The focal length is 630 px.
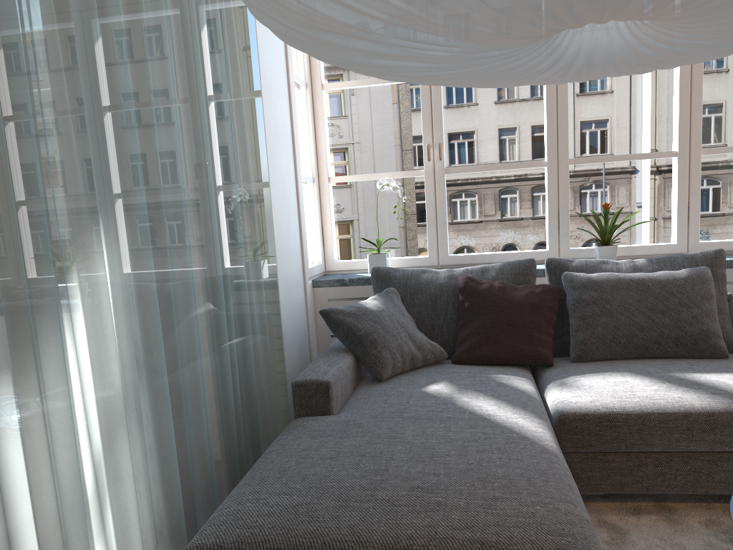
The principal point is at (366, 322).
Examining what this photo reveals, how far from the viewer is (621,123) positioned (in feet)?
169

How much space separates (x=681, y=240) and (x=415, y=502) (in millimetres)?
2683

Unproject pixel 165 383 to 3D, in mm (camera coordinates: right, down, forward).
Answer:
(-583, 177, 1838)

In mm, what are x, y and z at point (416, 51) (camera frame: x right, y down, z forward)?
(98, -536, 1250)

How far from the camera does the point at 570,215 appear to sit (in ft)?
179

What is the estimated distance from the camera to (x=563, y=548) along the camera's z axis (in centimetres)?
136

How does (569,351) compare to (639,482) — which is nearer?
(639,482)

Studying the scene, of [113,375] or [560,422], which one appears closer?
[113,375]

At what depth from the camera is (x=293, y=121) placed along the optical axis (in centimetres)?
325

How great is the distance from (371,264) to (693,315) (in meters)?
1.64

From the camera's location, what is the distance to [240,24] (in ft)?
8.42

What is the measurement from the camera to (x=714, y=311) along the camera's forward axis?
109 inches

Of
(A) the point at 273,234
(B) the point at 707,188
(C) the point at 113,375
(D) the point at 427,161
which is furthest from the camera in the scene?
(B) the point at 707,188

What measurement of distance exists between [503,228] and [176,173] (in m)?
57.5

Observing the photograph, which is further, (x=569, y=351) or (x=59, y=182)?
(x=569, y=351)

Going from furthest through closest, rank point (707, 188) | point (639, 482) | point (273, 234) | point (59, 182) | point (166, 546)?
point (707, 188) > point (273, 234) > point (639, 482) > point (166, 546) > point (59, 182)

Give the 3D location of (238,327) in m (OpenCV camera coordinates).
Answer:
(-0.49, 0.02, 2.42)

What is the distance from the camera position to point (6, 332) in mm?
1220

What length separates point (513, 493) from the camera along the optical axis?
158 centimetres

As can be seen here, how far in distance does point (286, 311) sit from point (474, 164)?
188 feet

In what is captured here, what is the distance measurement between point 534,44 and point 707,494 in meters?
1.91

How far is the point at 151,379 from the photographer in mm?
1757

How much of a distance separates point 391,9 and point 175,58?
3.80ft
